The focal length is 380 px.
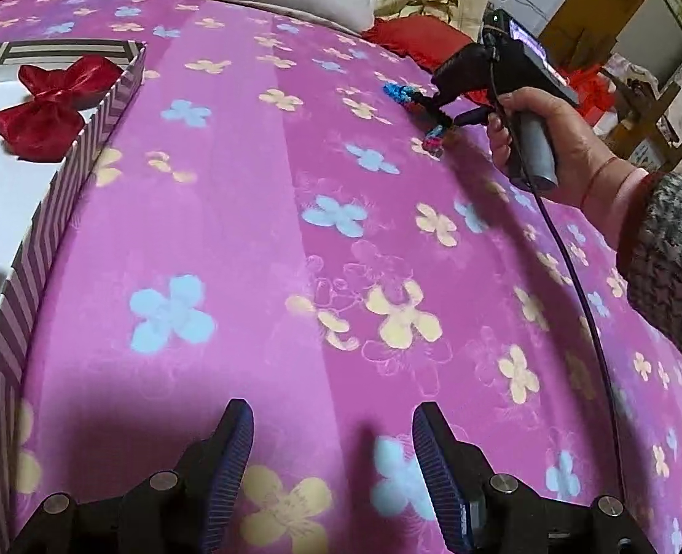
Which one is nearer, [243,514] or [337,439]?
[243,514]

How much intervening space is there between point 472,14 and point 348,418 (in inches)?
44.58

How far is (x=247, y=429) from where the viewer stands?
0.344ft

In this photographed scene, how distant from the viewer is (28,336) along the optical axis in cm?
10.2

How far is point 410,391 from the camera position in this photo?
0.553 feet

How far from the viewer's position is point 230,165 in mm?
214

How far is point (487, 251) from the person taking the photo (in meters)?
0.282

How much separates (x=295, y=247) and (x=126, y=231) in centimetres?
8.5

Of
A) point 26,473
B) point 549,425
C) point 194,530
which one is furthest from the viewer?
point 549,425

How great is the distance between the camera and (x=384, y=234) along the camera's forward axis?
233mm

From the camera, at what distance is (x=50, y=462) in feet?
0.284

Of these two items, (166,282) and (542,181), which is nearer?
(166,282)

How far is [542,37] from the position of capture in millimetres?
1053

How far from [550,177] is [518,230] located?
103mm

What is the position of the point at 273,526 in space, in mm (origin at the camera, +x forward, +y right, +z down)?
(108, -23, 85)

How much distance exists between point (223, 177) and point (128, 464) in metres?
0.159

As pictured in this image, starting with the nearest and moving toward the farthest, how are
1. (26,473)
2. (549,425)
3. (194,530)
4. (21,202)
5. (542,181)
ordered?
1. (194,530)
2. (26,473)
3. (21,202)
4. (549,425)
5. (542,181)

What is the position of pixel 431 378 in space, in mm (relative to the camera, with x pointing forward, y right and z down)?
(178, 45, 49)

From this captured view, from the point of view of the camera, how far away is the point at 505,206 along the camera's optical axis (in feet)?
1.172

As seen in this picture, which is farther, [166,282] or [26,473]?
[166,282]

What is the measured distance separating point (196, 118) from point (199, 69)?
0.320ft

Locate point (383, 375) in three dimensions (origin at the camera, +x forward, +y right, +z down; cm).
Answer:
(16.9, 2.0, 4.5)

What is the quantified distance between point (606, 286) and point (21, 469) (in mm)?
499
